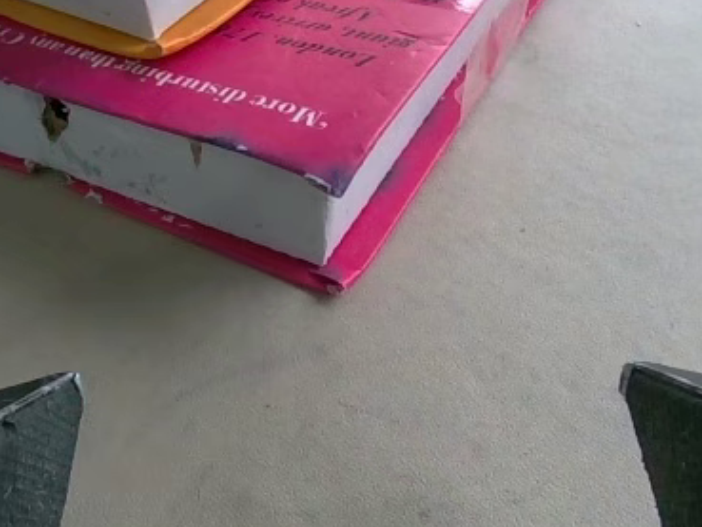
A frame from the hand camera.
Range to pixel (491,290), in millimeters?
around 149 millimeters
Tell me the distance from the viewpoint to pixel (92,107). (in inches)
around 6 inches
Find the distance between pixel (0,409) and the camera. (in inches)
around 3 inches
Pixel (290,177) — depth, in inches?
around 5 inches
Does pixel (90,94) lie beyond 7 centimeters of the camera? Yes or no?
yes
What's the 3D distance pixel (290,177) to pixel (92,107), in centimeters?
around 4 centimeters
